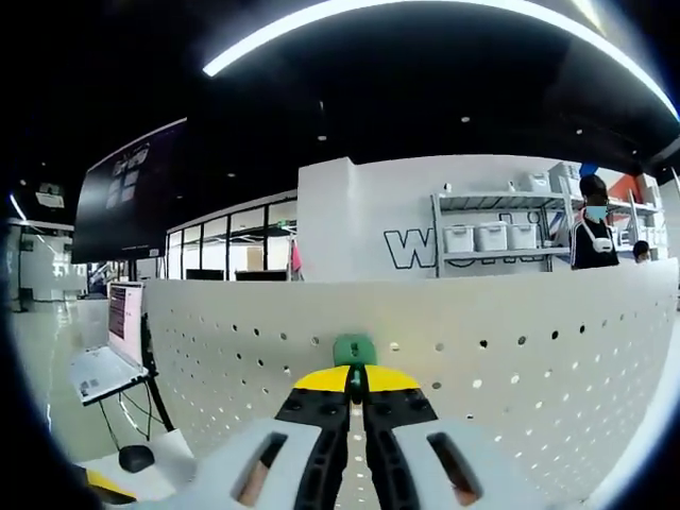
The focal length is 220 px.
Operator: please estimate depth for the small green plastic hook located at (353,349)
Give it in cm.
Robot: 12.3
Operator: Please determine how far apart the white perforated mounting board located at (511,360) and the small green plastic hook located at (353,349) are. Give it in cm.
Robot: 9.6
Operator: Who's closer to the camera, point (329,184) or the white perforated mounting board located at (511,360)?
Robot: white perforated mounting board located at (511,360)
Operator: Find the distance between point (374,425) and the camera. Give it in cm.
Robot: 6.0
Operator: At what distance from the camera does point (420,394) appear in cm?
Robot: 7.8
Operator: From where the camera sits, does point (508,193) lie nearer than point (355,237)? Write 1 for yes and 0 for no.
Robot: 1
